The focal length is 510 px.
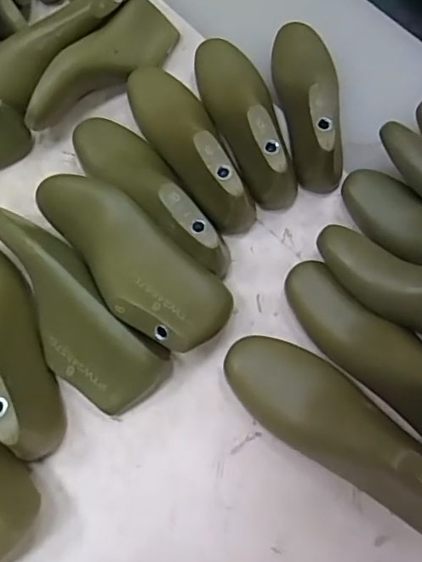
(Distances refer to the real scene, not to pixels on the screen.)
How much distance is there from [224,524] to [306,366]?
0.474ft

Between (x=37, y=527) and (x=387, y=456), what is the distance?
29.5 centimetres

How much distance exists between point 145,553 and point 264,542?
98 mm

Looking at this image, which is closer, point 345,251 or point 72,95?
point 345,251

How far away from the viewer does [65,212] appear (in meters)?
0.514

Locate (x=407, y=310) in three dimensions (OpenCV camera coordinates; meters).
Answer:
(0.176, 0.025, 0.461)

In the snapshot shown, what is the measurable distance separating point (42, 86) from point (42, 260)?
0.202m

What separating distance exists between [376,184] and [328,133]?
0.247 ft

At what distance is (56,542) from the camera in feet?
1.560

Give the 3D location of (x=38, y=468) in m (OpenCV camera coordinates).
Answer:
(-0.150, 0.159, 0.492)

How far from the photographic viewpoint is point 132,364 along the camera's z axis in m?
0.480

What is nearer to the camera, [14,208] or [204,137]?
[204,137]

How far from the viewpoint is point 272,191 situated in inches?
20.23

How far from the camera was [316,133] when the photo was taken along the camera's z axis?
492 mm

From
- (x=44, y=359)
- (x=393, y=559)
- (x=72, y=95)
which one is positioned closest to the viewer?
(x=393, y=559)

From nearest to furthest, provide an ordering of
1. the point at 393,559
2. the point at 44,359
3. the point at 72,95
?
the point at 393,559
the point at 44,359
the point at 72,95

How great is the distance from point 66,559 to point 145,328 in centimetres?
19.4

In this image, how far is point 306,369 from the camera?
47.1 centimetres

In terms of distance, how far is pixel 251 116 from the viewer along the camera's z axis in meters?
0.491

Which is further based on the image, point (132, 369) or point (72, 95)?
point (72, 95)

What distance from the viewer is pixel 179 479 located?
48.2 cm

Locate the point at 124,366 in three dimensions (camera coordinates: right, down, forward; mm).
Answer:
(-76, 73, 480)

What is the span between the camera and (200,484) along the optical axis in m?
0.480
